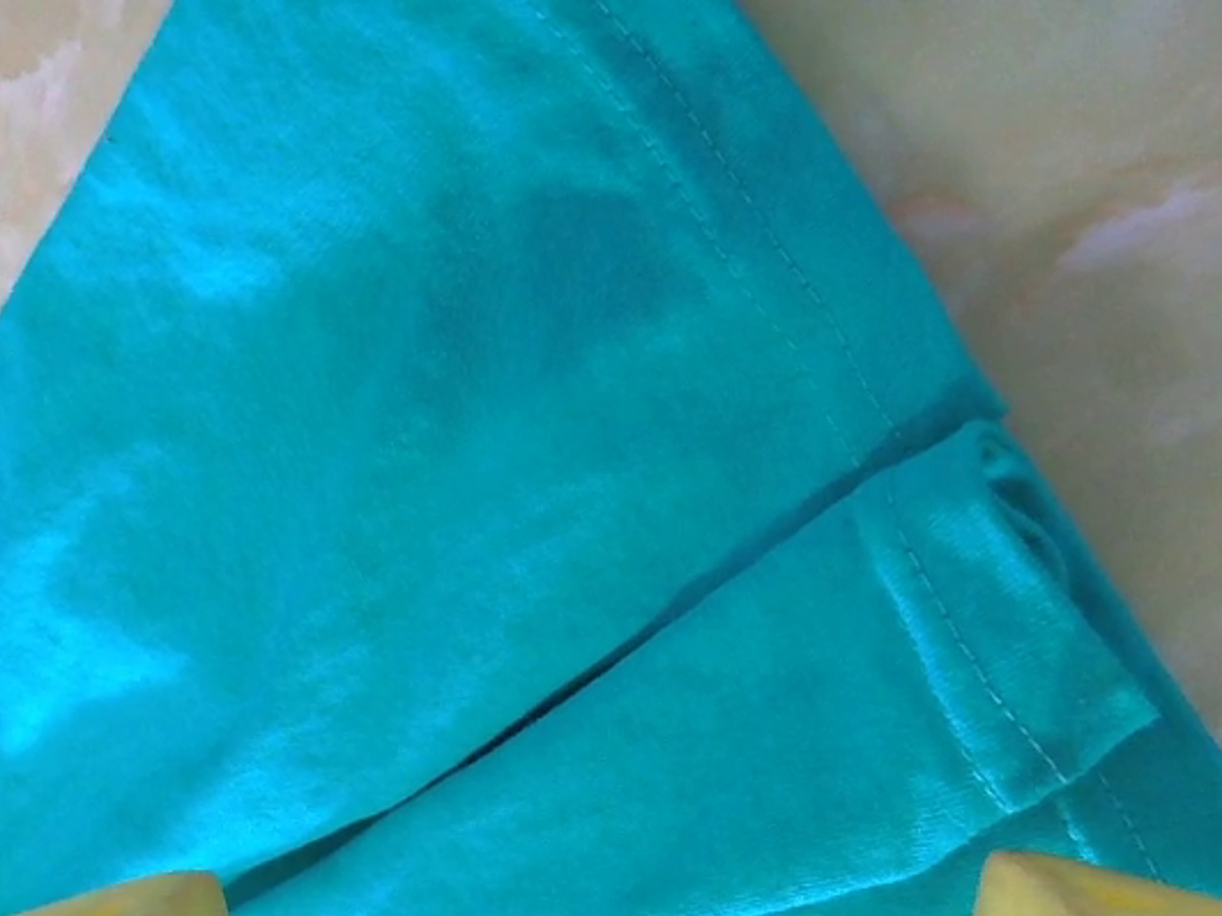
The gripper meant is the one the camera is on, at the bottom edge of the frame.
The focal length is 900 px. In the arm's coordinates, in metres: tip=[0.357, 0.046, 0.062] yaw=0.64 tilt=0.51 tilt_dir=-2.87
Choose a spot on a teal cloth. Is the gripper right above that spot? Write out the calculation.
Teal cloth: at (468, 516)
Going straight down, the gripper lands at: (711, 767)
Offset right in the picture ~ -0.041 m
Offset up in the picture ~ 0.030 m
Picture right, in the arm's axes = (cos(yaw), sin(yaw)) = (cos(0.64), sin(0.64)) = (0.802, 0.597)
Picture up, in the arm's axes = (-sin(yaw), cos(yaw)) = (-0.597, 0.802)
Move = offset right * picture right + offset up * picture up = -0.041 * (0.802, 0.597) + 0.030 * (-0.597, 0.802) = (-0.051, 0.000) m
New position = tip + move = (0.357, 0.046) + (-0.051, 0.000) = (0.306, 0.046) m
Length of the move = sqrt((-0.051)**2 + 0.000**2) = 0.051 m
Lined up (within 0.02 m)? 0.051 >= 0.02, so no
